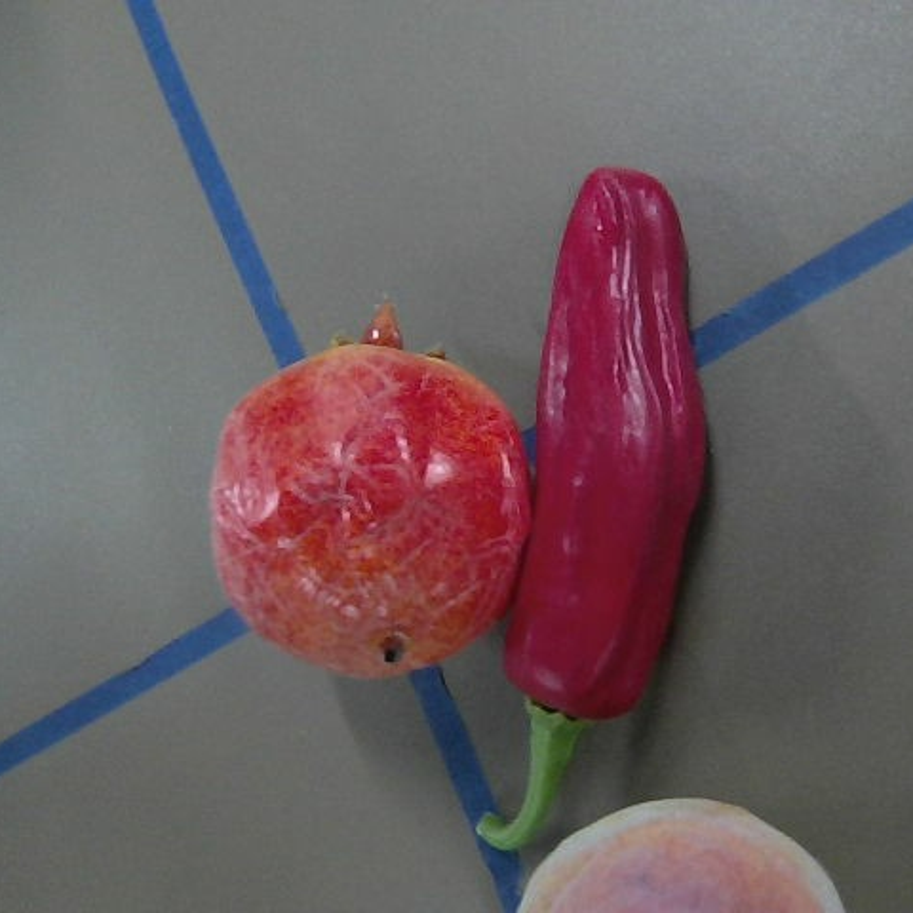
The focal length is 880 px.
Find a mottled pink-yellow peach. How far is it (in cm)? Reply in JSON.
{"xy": [670, 854], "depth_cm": 17.2}
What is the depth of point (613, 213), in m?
0.217
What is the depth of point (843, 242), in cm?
22.0
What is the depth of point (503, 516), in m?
0.194
